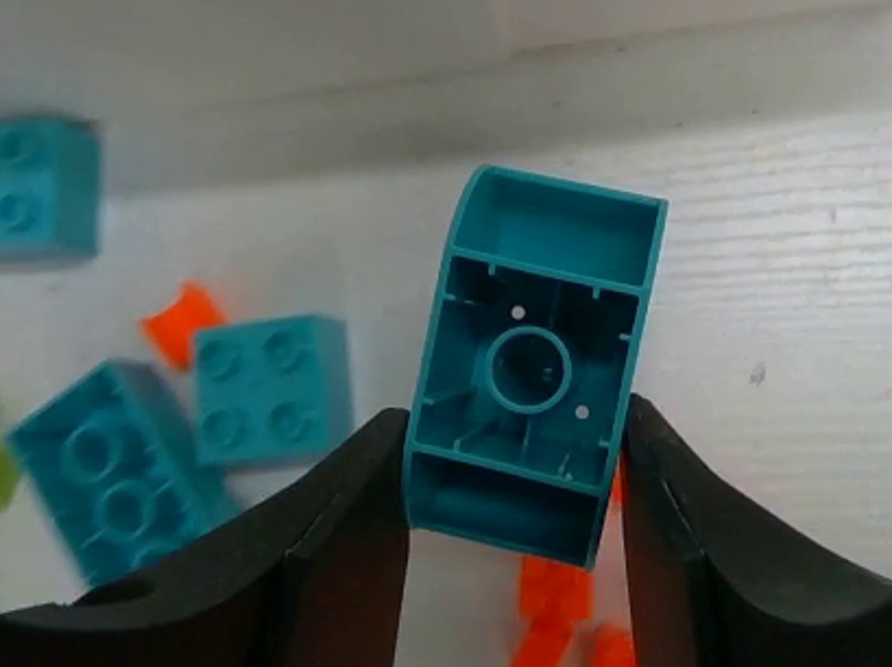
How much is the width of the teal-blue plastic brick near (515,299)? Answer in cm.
approx. 3.1 centimeters

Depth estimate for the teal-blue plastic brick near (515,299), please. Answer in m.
approx. 0.133 meters

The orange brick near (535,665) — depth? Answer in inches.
approx. 7.3 inches

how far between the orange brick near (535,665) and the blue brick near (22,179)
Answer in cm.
approx. 16.9 centimeters

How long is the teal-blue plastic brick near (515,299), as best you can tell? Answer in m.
approx. 0.057 meters

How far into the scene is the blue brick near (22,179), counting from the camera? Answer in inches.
approx. 8.3 inches

